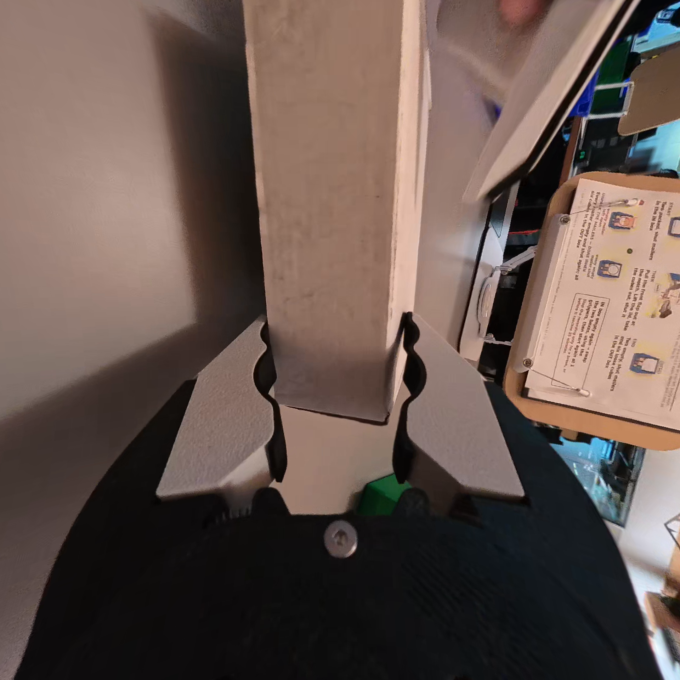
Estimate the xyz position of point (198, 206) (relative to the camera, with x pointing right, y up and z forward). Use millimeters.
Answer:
(-63, 59, 127)

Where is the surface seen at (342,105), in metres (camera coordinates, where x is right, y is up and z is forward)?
(0.001, 0.075, 0.092)

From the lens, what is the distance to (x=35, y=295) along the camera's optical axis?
3.69 inches

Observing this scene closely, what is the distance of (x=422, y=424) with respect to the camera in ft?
0.247

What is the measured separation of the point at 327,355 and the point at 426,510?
2.68 inches

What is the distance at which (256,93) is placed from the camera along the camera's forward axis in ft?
0.318

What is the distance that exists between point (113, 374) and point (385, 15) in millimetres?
153

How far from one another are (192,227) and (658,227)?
0.534 metres

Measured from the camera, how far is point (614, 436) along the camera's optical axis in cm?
38.1

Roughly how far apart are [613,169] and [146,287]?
8.115 ft

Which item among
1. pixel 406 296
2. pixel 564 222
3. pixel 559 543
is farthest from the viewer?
pixel 564 222

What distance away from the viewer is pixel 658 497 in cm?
497.0

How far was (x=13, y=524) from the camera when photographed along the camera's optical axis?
0.328 ft

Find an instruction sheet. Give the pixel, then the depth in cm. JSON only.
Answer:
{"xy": [607, 294], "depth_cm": 37.2}

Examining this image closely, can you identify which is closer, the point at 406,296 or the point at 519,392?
the point at 406,296

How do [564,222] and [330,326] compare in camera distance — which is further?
[564,222]

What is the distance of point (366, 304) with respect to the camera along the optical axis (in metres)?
0.106

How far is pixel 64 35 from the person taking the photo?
88 millimetres
